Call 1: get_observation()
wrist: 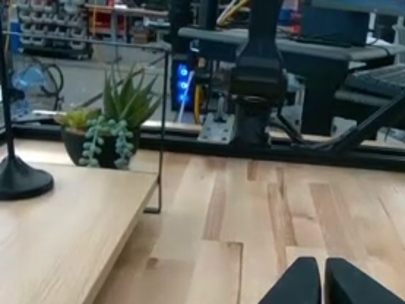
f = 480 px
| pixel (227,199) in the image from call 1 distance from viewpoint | 59.0 cm |
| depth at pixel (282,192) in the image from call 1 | 61.3 cm |
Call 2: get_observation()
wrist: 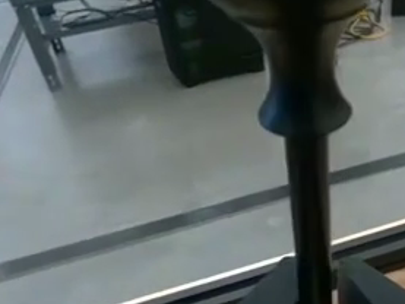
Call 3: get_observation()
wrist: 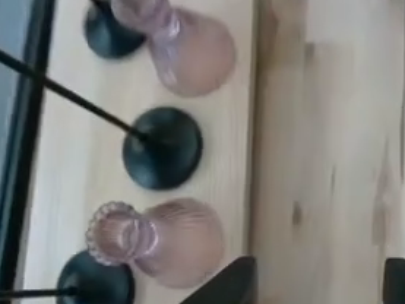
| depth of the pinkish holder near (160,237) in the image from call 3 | 32.7 cm |
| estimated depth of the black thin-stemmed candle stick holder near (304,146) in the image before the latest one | 7.4 cm |
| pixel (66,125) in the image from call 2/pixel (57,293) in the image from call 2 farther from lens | pixel (66,125) in the image from call 2 |
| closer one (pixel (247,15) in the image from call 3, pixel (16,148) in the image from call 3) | pixel (247,15) in the image from call 3 |
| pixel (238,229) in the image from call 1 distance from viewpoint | 52.5 cm |
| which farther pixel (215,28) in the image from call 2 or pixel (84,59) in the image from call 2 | pixel (84,59) in the image from call 2 |
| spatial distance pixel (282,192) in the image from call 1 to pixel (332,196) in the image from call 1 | 6.6 cm |
